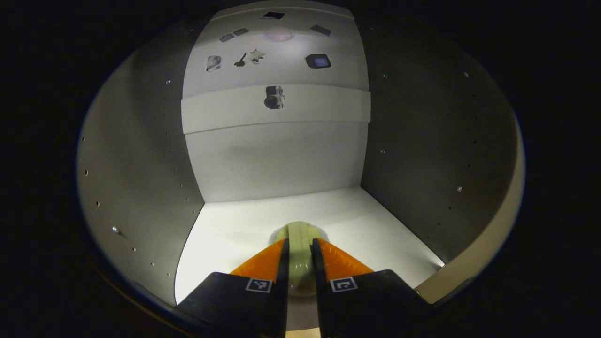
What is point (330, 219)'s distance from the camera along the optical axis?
0.232 metres

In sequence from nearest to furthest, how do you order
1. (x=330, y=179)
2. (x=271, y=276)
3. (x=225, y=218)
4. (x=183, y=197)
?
(x=271, y=276), (x=183, y=197), (x=225, y=218), (x=330, y=179)

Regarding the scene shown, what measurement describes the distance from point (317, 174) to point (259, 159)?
0.117 m

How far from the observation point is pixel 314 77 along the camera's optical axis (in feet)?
0.699

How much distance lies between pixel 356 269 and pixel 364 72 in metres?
0.347

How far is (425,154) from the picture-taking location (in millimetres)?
152

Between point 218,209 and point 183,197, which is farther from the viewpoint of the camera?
point 218,209

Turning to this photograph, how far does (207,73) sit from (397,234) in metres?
0.438

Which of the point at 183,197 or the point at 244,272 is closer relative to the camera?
the point at 244,272

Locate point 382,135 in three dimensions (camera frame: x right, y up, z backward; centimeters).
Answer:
(15.5, 7.5, -24.0)

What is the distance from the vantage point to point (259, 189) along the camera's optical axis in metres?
0.286

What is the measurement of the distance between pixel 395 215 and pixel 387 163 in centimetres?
11.0

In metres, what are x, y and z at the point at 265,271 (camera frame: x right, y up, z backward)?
(-0.022, -0.076, -0.078)

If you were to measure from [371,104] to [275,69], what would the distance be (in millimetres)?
196

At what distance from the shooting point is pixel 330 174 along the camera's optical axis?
0.302 m

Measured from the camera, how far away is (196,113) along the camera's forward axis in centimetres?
19.6

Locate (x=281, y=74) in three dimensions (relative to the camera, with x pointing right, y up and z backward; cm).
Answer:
(-3.0, 18.4, -20.2)

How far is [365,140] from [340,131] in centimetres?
6.7

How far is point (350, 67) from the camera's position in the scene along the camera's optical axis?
211mm

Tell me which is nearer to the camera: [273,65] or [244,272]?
[244,272]

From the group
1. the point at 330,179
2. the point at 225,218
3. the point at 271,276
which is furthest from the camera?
the point at 330,179

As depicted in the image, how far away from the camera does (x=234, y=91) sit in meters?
0.198

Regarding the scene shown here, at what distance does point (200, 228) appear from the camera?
0.641 feet
